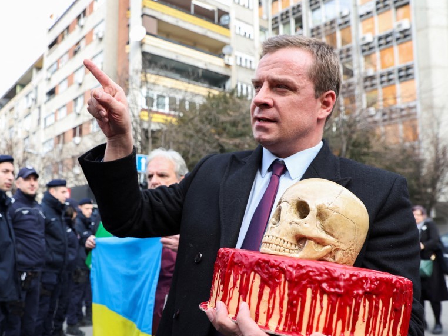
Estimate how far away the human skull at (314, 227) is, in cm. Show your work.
Edges: (272, 212), (369, 227)
Actual size ~ 28.6 cm
Size in pixels = sqrt((369 - 272)**2 + (227 - 212)**2) = 98 px
Focal length ~ 410 px
Depth = focal length * actual size / size in pixels = 410 * 28.6 / 98 = 119.7 cm
